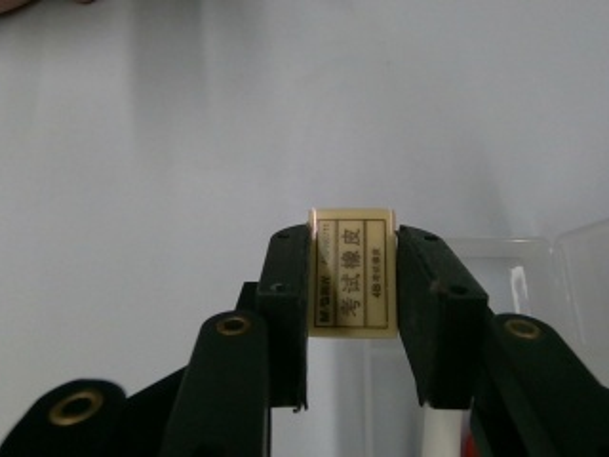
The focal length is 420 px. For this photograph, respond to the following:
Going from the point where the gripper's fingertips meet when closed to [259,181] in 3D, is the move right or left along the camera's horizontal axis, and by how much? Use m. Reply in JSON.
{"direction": "left", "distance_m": 0.032}

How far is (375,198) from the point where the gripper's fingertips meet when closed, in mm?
83

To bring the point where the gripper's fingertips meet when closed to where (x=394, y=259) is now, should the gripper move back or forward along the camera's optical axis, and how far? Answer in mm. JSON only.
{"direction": "back", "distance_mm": 19}

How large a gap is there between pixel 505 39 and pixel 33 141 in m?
0.25

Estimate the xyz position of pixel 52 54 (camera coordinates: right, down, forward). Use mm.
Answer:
(-141, -98, 233)

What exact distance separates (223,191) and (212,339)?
13.9 cm

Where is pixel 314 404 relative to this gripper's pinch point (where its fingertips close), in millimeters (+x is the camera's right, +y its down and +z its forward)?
(-7, 62, 49)

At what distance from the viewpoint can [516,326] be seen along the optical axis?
2.61 inches

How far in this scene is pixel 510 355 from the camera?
60 millimetres

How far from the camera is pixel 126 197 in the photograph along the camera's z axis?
0.650ft

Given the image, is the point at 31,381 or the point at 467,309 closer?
the point at 467,309

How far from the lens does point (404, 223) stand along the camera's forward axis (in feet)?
0.61

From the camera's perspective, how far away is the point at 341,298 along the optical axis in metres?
0.09

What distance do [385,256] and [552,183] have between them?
0.14m

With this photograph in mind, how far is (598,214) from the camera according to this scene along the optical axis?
0.18m

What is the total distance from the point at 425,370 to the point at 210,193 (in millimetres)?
145

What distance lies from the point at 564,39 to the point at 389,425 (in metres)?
0.21

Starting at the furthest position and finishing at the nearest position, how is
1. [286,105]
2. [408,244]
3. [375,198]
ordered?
[286,105] → [375,198] → [408,244]

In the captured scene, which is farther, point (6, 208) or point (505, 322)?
point (6, 208)

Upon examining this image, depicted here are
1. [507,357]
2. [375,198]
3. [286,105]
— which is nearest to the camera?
[507,357]

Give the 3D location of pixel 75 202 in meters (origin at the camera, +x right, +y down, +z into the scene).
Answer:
(-0.110, -0.012, 0.199)

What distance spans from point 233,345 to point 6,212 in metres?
0.19

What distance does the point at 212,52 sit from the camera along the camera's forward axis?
0.740 feet

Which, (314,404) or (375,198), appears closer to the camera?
(314,404)

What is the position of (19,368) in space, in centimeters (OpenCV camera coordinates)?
(-11.9, 5.9, 17.4)

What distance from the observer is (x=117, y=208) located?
0.20 meters

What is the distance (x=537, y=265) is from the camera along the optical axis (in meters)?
0.17
